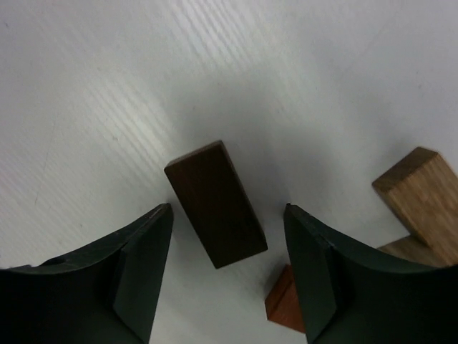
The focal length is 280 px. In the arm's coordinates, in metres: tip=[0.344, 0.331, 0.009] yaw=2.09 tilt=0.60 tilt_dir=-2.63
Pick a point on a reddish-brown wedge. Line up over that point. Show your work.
Reddish-brown wedge: at (283, 304)
Going straight down, the gripper lands at: (226, 210)
Error right in the picture ≈ 0.030 m
Error up in the picture ≈ -0.050 m
Picture right, in the arm's axes = (cos(yaw), sin(yaw)) = (cos(2.09), sin(2.09)) = (-0.496, 0.868)
Picture up, in the arm's axes = (-sin(yaw), cos(yaw)) = (-0.868, -0.496)
Move = error right * picture right + error up * picture up = 0.030 * (-0.496, 0.868) + (-0.050) * (-0.868, -0.496) = (0.029, 0.051) m
Goal = tip + move = (0.344, 0.331) + (0.029, 0.051) = (0.373, 0.382) m
Length of the move = sqrt(0.029^2 + 0.051^2) = 0.059 m
Lined up already (within 0.02 m)? 0.059 >= 0.02, so no
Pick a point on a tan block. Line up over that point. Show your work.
Tan block: at (418, 190)
Going straight down, the gripper lands at: (226, 210)
Error right in the picture ≈ 0.090 m
Error up in the picture ≈ 0.015 m
Picture right, in the arm's axes = (cos(yaw), sin(yaw)) = (cos(2.09), sin(2.09)) = (-0.496, 0.868)
Picture up, in the arm's axes = (-sin(yaw), cos(yaw)) = (-0.868, -0.496)
Move = error right * picture right + error up * picture up = 0.090 * (-0.496, 0.868) + 0.015 * (-0.868, -0.496) = (-0.058, 0.071) m
Goal = tip + move = (0.344, 0.331) + (-0.058, 0.071) = (0.286, 0.402) m
Length of the move = sqrt((-0.058)^2 + 0.071^2) = 0.092 m
Lined up already (within 0.02 m)? 0.092 >= 0.02, so no
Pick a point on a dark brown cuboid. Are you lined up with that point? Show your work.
Dark brown cuboid: at (215, 204)
Going straight down, the gripper lands at: (226, 210)
Error right in the picture ≈ -0.005 m
Error up in the picture ≈ 0.009 m
Picture right, in the arm's axes = (cos(yaw), sin(yaw)) = (cos(2.09), sin(2.09)) = (-0.496, 0.868)
Picture up, in the arm's axes = (-sin(yaw), cos(yaw)) = (-0.868, -0.496)
Move = error right * picture right + error up * picture up = -0.005 * (-0.496, 0.868) + 0.009 * (-0.868, -0.496) = (-0.005, -0.009) m
Goal = tip + move = (0.344, 0.331) + (-0.005, -0.009) = (0.339, 0.322) m
Length of the move = sqrt((-0.005)^2 + (-0.009)^2) = 0.010 m
Lined up (within 0.02 m)? 0.010 < 0.02, so yes
